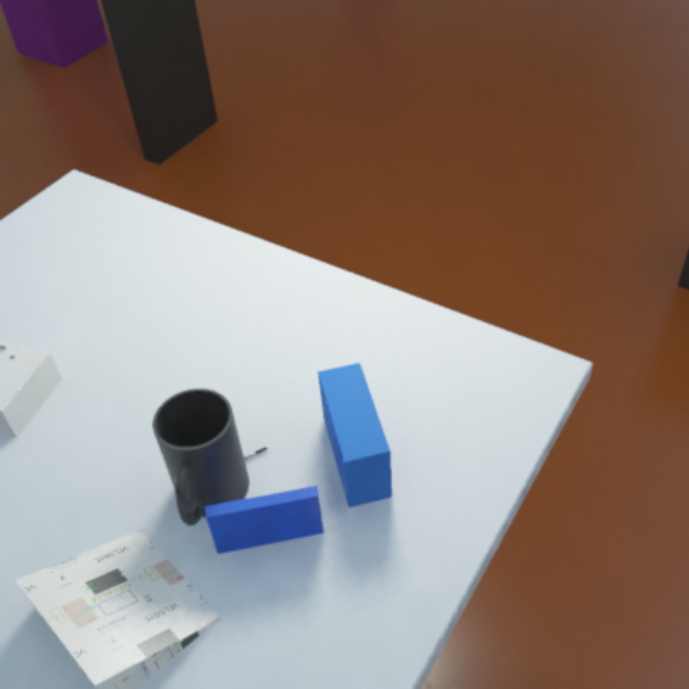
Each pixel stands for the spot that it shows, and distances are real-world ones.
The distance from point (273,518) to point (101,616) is 16cm.
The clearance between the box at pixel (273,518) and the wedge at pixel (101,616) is 4cm.
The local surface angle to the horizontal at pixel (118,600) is 24 deg.
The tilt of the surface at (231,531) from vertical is 0 deg.
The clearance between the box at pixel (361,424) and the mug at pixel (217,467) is 9cm.
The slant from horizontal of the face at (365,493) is 90 deg.
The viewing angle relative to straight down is 44 deg.
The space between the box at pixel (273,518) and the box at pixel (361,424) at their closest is 3cm.
